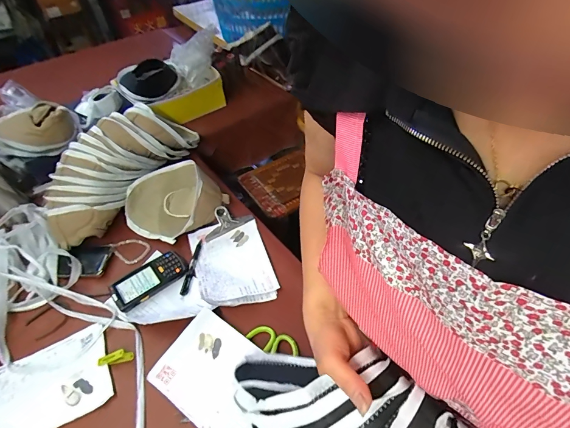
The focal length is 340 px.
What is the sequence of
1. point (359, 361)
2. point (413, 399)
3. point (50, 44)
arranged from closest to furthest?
point (413, 399) < point (359, 361) < point (50, 44)

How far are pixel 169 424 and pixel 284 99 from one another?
105.0 cm

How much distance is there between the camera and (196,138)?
961 millimetres

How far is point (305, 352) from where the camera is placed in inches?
23.21

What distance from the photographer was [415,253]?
23.3cm

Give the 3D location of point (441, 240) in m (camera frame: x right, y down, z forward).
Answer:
(0.100, 0.017, 0.219)

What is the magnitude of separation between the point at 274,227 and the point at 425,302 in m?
0.828

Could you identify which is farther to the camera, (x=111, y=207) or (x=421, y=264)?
(x=111, y=207)

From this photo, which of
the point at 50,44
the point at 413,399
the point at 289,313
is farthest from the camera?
the point at 50,44

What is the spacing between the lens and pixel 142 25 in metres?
2.008

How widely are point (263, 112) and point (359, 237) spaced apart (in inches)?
39.17

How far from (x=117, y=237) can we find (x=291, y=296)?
0.423m

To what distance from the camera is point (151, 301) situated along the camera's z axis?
66.9 centimetres

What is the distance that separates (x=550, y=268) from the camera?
0.612 ft

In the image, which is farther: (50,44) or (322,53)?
(50,44)

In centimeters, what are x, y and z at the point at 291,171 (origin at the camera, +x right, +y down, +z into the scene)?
(2.2, -14.4, 116.5)

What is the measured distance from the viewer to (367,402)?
0.987ft

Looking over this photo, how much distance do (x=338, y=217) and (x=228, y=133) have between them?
870 millimetres

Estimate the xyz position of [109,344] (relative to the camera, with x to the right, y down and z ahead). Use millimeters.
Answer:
(-315, 233, 606)

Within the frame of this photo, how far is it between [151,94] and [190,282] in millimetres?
585

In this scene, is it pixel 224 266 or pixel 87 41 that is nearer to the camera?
pixel 224 266

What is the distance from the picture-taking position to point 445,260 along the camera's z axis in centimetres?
21.1

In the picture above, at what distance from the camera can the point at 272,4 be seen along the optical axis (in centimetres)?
115.2
